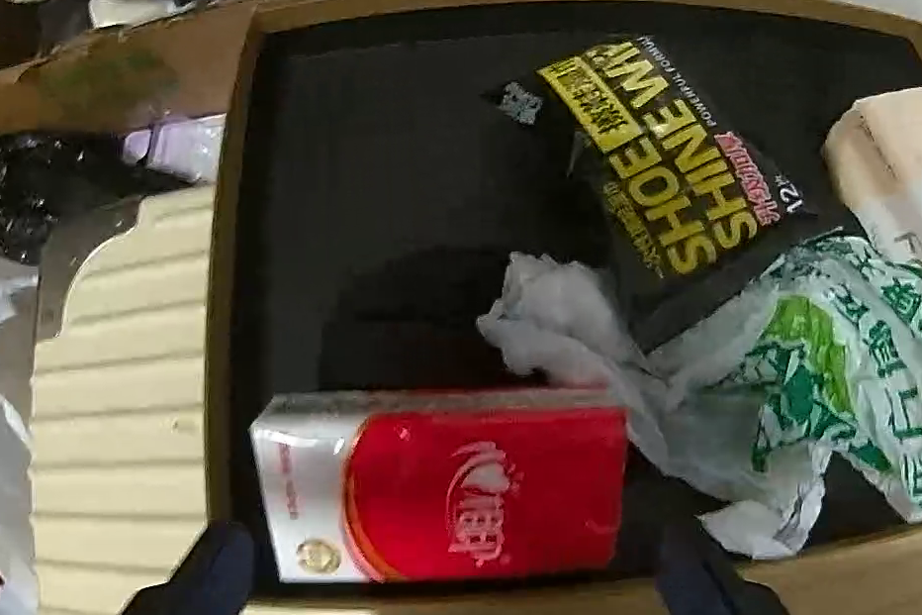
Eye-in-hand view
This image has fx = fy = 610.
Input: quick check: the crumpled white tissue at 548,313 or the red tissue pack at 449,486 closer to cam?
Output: the red tissue pack
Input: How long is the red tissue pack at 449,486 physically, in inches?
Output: 3.8 inches
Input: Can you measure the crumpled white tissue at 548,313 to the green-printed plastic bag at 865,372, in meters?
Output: 0.093 meters
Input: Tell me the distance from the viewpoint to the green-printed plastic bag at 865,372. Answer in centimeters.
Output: 13.5 centimeters
